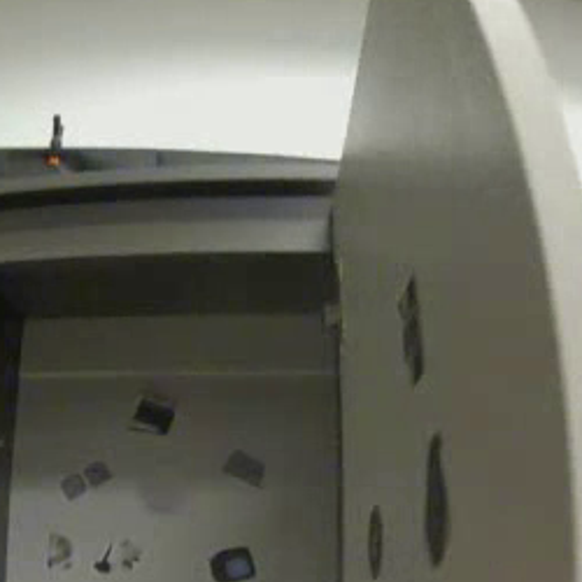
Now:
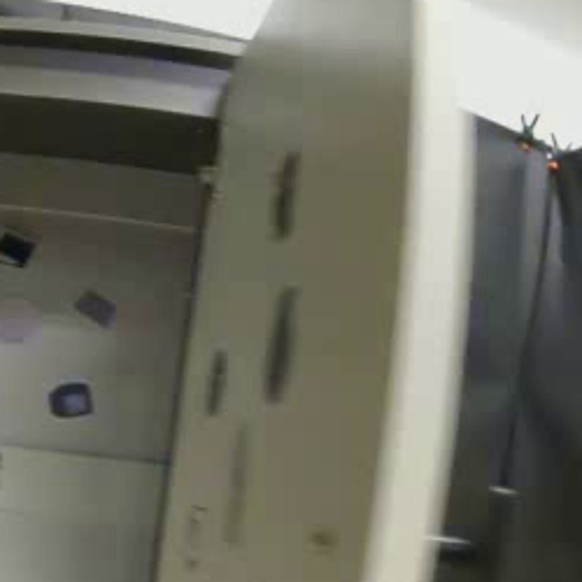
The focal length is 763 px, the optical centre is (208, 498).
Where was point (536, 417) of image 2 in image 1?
out of view
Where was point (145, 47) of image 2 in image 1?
[242, 185]
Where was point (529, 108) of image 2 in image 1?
out of view
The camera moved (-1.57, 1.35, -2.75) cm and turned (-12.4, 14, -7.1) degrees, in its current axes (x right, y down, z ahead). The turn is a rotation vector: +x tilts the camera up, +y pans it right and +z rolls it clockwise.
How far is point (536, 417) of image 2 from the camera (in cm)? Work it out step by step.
Match in image 1: out of view, so can't triangulate
Depth by eye: about 124.1 cm
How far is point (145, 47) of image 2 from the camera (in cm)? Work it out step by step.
Match in image 1: (242, 185)
Lens distortion: too large to triangulate
Depth by eye: about 50.8 cm
